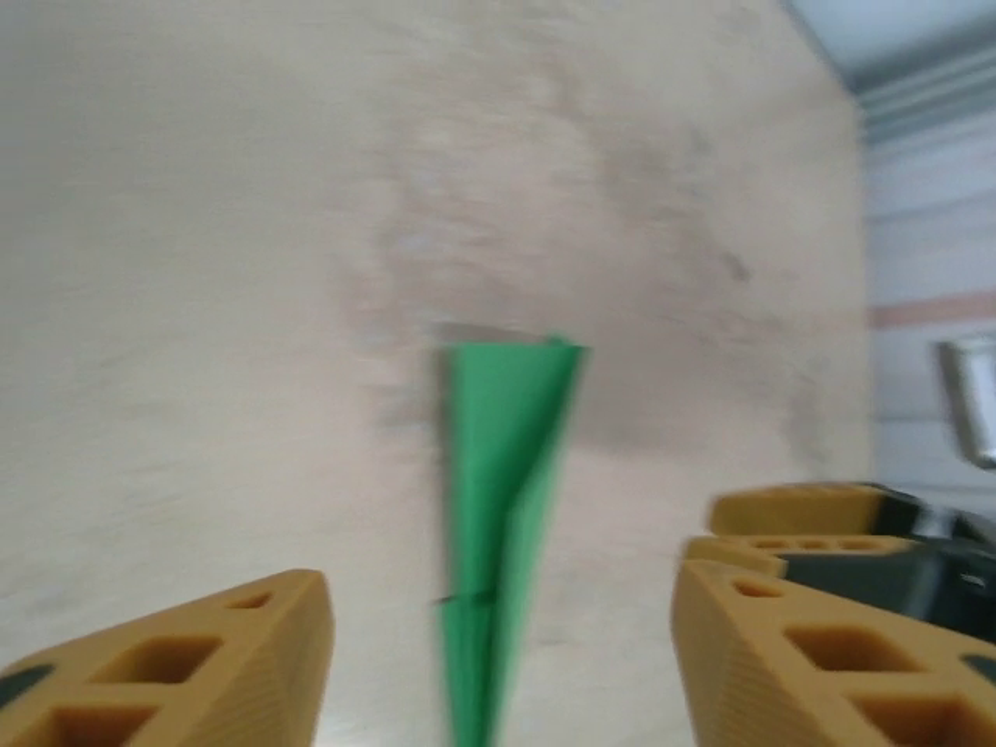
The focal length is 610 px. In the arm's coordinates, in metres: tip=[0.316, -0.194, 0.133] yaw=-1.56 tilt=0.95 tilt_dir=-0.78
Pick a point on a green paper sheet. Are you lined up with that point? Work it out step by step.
Green paper sheet: pixel (509, 389)
Spot straight below the gripper: (211, 529)
Gap right in the picture ~ 0.118 m
Gap up in the picture ~ 0.051 m
Picture right, in the arm's axes = (cos(yaw), sin(yaw)) = (cos(-1.56), sin(-1.56)) = (0.011, -1.000)
Picture up, in the arm's axes = (-sin(yaw), cos(yaw)) = (1.000, 0.011)
Move = gap right * picture right + gap up * picture up = 0.118 * (0.011, -1.000) + 0.051 * (1.000, 0.011) = (0.052, -0.117) m
Target = tip + move = (0.316, -0.194) + (0.052, -0.117) = (0.368, -0.311) m
Length of the move = sqrt(0.052**2 + (-0.117)**2) = 0.128 m
Lined up (within 0.02 m)? 0.128 >= 0.02, so no
